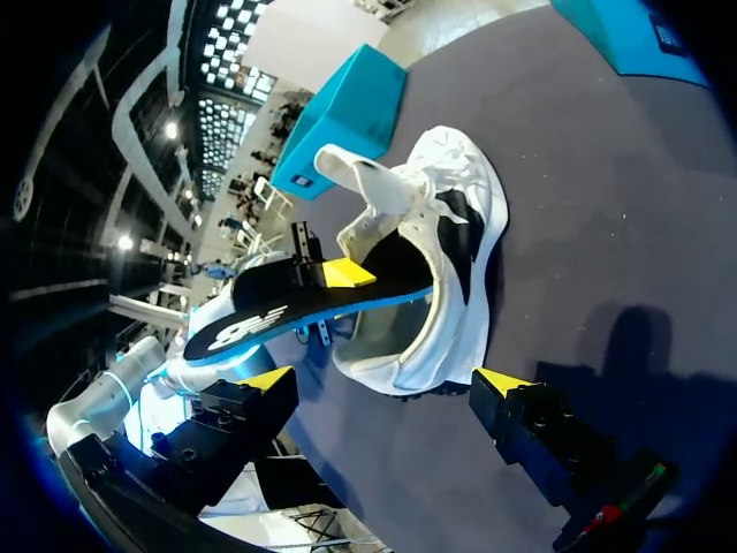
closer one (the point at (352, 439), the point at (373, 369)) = point at (373, 369)
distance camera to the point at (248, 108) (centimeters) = 447.5
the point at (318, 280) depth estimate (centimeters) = 21.2
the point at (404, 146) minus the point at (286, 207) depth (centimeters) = -349.7
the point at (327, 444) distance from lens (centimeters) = 36.0
